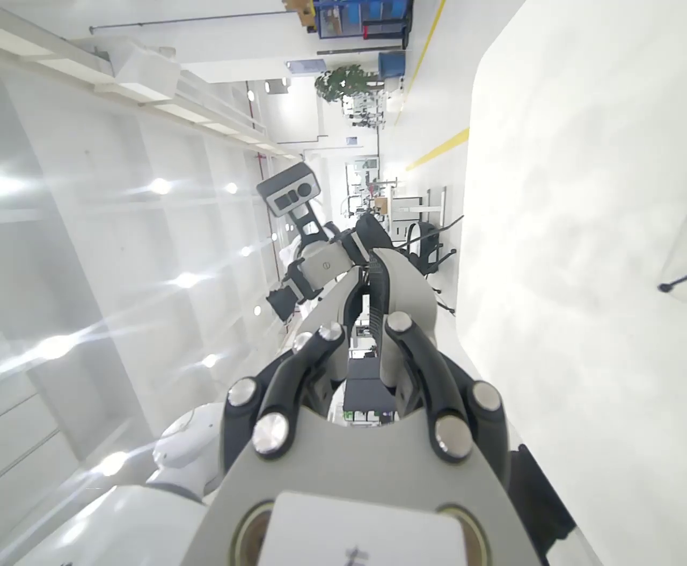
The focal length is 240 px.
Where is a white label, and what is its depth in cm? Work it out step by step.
Pixel: (365, 531)
Edge pixels: (268, 529), (462, 529)
Size in the image = 462 - 268 = 194 px
Actual size ≈ 3.8 cm
Distance = focal length * actual size / size in the image = 240 * 3.8 / 194 = 4.7 cm
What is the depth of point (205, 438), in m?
0.44
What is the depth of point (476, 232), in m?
0.47
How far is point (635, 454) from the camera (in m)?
0.19
